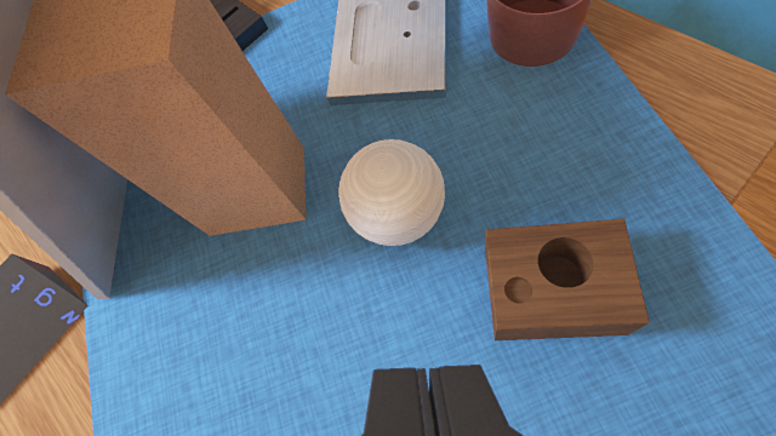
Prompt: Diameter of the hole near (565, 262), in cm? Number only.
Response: 2.9

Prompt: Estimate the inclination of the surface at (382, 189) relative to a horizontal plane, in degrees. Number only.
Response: 23

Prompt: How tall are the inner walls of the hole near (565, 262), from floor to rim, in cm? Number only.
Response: 3.2

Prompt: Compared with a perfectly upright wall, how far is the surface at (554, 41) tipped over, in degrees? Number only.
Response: 4

